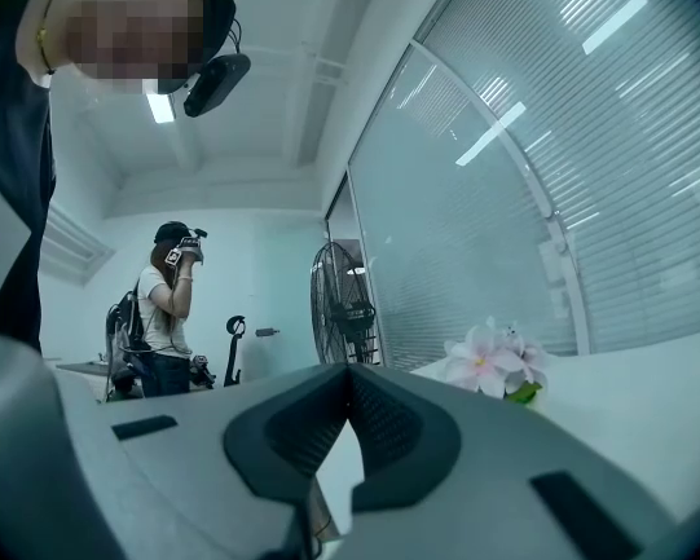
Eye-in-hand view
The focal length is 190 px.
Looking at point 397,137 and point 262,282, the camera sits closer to point 397,137.
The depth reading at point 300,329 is 200.0 centimetres.
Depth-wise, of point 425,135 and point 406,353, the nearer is point 425,135.
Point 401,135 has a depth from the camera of 88.4 centimetres.
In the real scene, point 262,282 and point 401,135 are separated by 185.8 centimetres, point to point.
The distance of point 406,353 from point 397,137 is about 122.2 centimetres.
